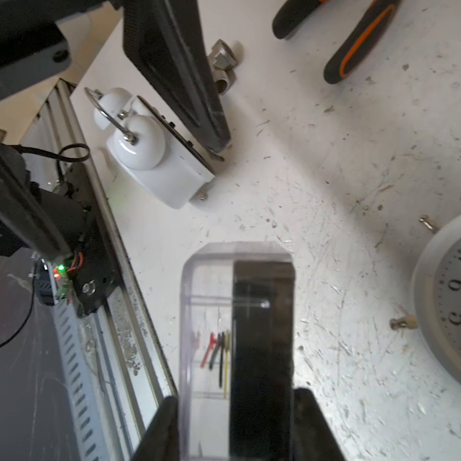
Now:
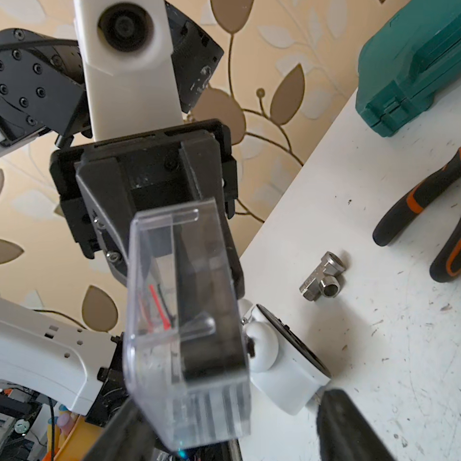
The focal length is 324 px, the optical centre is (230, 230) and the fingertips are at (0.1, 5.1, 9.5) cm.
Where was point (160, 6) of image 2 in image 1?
out of view
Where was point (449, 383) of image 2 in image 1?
[319, 176]
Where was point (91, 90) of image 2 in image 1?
out of view
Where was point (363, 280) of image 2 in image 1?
[254, 77]
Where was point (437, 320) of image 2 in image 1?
[319, 121]
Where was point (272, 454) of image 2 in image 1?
[155, 243]
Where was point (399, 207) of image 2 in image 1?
out of view
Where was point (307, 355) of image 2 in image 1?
[195, 153]
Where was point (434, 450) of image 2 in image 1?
[297, 228]
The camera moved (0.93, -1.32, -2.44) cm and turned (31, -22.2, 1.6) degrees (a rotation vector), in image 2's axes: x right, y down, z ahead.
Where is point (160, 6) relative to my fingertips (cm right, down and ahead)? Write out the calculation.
Match in image 1: out of view, so can't triangulate
Estimated depth ≈ 15.8 cm
Right of the camera ≈ -3.5 cm
Down from the camera ≈ -10.2 cm
From the fingertips = (right, down, depth) − fingertips = (-3.5, -10.2, 15.8) − (0.1, 5.1, 9.5) = (-3.6, -15.3, 6.3) cm
Between the fingers? no
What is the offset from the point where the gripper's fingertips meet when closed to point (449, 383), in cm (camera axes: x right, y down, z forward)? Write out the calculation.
Match in image 1: (319, 176)
Lens distortion: small
Corrected for the turn = (319, 176) rotated by (-31, 22.2, -1.6) degrees = (495, 363)
Shift in x = 495 − 449 = 46 px
Pixels from centre = 495 − 230 = 265 px
Depth = (focal length × move right − pixels from centre × move ahead) / shift = (324 × 0.93 − 265 × (-2.44)) / 46 = (301.32 − (-646.6)) / 46 = 947.92 / 46 = 20.6 cm
Right of the camera ≈ 13.9 cm
Down from the camera ≈ 9.1 cm
From the fingertips = (right, down, depth) − fingertips = (13.9, 9.1, 20.6) − (0.1, 5.1, 9.5) = (13.8, 4.0, 11.1) cm
Between the fingers? no
